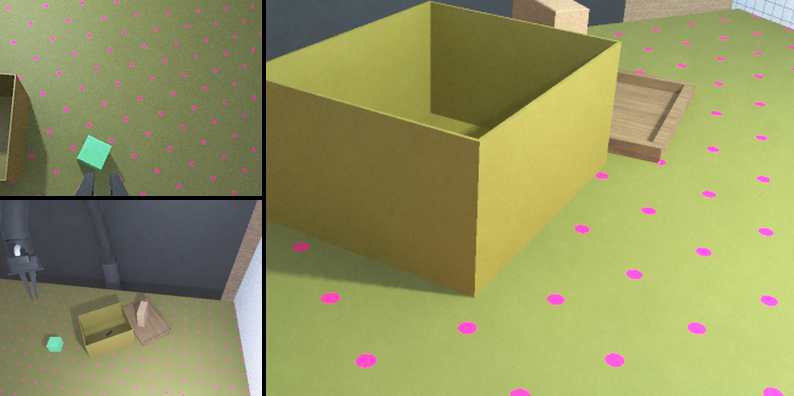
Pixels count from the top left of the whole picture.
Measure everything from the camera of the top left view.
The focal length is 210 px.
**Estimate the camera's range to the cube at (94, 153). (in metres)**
0.324

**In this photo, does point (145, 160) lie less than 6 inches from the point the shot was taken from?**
no

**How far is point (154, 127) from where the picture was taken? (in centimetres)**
41.5

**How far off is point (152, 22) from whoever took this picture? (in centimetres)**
50.4

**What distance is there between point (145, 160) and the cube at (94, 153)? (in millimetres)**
111

